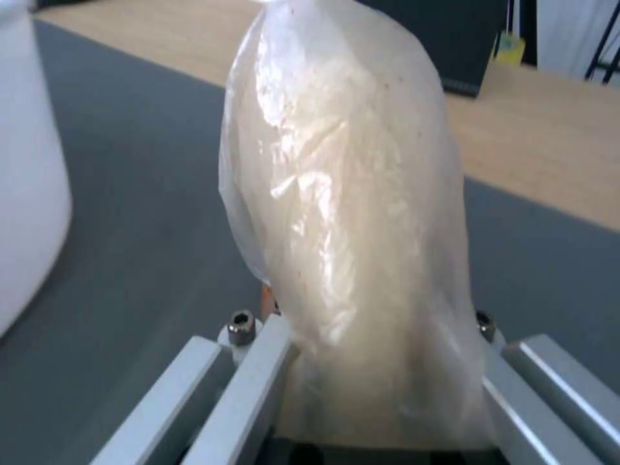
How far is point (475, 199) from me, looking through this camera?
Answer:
about 239 mm
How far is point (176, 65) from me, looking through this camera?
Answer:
about 348 mm
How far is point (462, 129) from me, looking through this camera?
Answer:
about 302 mm
